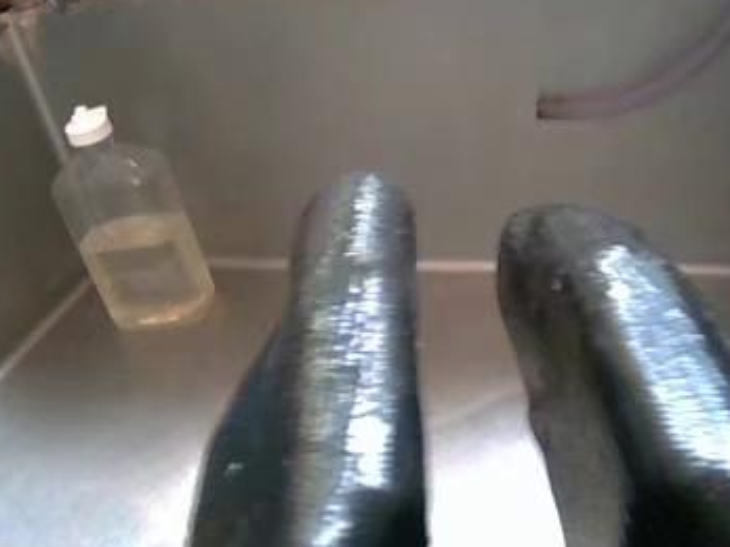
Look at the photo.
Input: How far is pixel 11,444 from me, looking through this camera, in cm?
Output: about 54.1 cm
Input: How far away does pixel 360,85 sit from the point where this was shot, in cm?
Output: about 53.0 cm
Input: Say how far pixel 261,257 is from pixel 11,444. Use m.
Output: about 0.212 m
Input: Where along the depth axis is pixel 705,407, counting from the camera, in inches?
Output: about 2.4 in
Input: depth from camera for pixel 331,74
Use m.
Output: about 0.532 m
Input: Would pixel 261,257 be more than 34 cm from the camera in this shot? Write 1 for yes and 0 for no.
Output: 1
